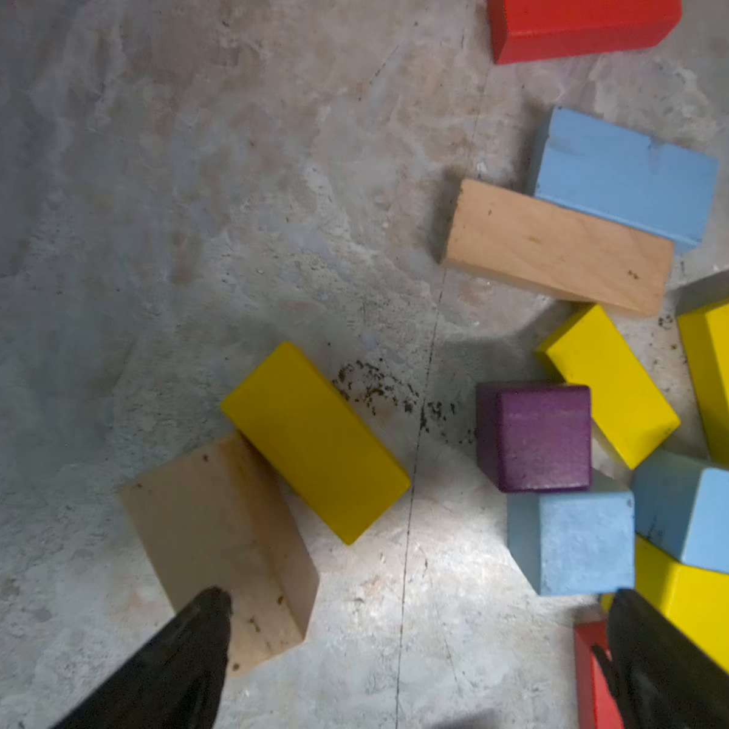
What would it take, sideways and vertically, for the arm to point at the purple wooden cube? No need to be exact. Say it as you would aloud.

Three centimetres right, then two centimetres up

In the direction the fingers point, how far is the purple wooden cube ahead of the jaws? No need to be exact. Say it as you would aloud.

Four centimetres

